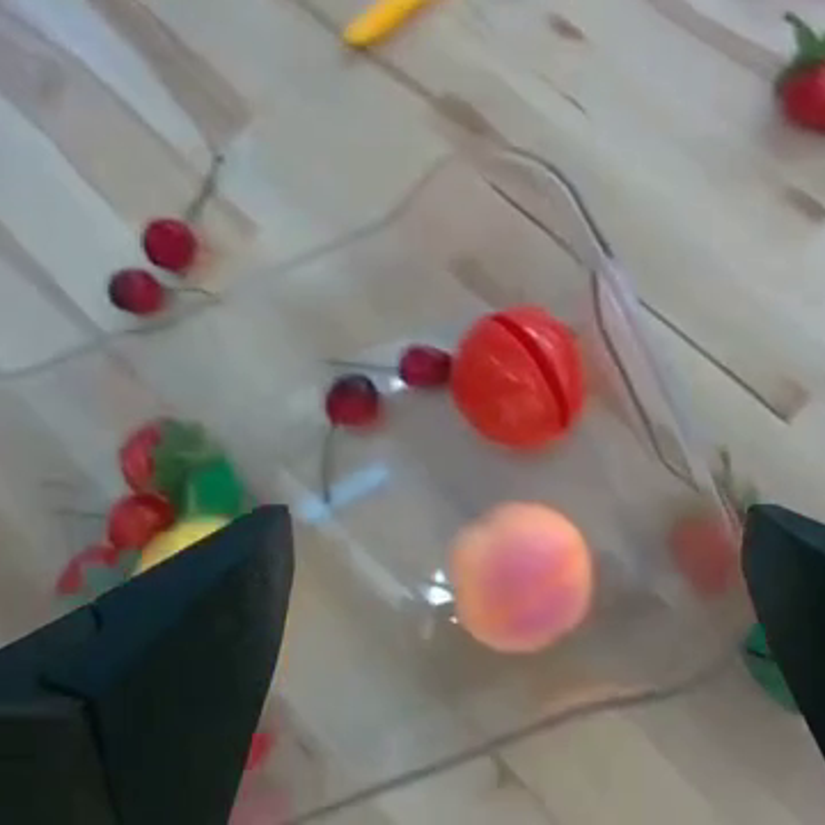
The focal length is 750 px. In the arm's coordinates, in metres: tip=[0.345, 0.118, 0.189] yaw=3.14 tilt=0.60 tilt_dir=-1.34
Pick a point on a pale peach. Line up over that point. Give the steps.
Pale peach: pixel (521, 551)
Spot straight below the gripper: (571, 561)
Offset right in the picture ≈ -0.017 m
Offset up in the picture ≈ 0.003 m
Picture right, in the arm's axes = (cos(yaw), sin(yaw)) = (cos(3.14), sin(3.14)) = (-1.000, 0.002)
Picture up, in the arm's axes = (-sin(yaw), cos(yaw)) = (-0.002, -1.000)
Move = offset right × picture right + offset up × picture up = -0.017 × (-1.000, 0.002) + 0.003 × (-0.002, -1.000) = (0.017, -0.003) m
New position = tip + move = (0.345, 0.118) + (0.017, -0.003) = (0.362, 0.115) m
Distance to move = √(0.017² + (-0.003)²) = 0.017 m
Lined up before moving (within 0.02 m)? 0.017 < 0.02, so yes
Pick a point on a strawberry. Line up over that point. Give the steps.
Strawberry: pixel (821, 81)
Spot straight below the gripper: (571, 561)
Offset right in the picture ≈ 0.111 m
Offset up in the picture ≈ 0.198 m
Picture right, in the arm's axes = (cos(yaw), sin(yaw)) = (cos(3.14), sin(3.14)) = (-1.000, 0.002)
Picture up, in the arm's axes = (-sin(yaw), cos(yaw)) = (-0.002, -1.000)
Move = offset right × picture right + offset up × picture up = 0.111 × (-1.000, 0.002) + 0.198 × (-0.002, -1.000) = (-0.111, -0.198) m
New position = tip + move = (0.345, 0.118) + (-0.111, -0.198) = (0.234, -0.080) m
Distance to move = √((-0.111)² + (-0.198)²) = 0.227 m
Lined up before moving (within 0.02 m)? 0.227 ≥ 0.02, so no
